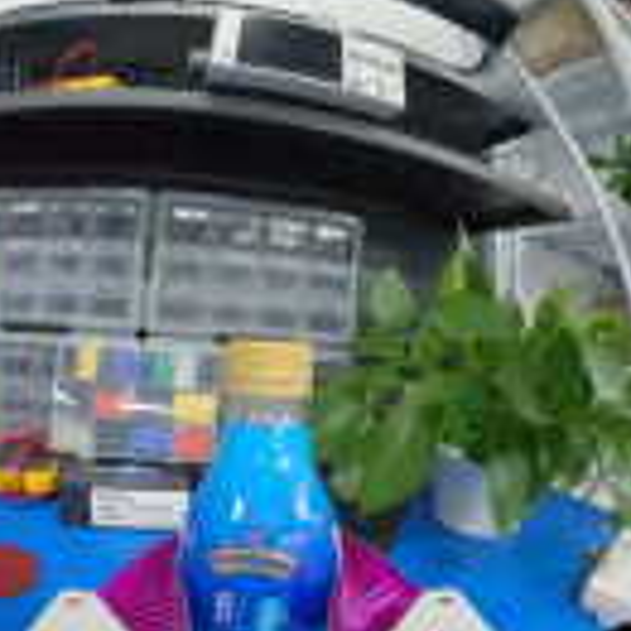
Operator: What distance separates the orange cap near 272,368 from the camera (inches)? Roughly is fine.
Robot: 5 inches
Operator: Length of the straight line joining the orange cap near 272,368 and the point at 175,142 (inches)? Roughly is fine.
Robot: 18 inches
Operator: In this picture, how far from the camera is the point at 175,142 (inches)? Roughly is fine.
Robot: 19 inches
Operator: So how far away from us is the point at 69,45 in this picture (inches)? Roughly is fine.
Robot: 19 inches
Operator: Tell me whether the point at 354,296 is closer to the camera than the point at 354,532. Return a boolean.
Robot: False
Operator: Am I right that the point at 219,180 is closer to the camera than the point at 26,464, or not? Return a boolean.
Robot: False
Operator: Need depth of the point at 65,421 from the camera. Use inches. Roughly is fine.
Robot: 16 inches
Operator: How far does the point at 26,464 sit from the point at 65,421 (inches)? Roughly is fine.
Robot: 3 inches
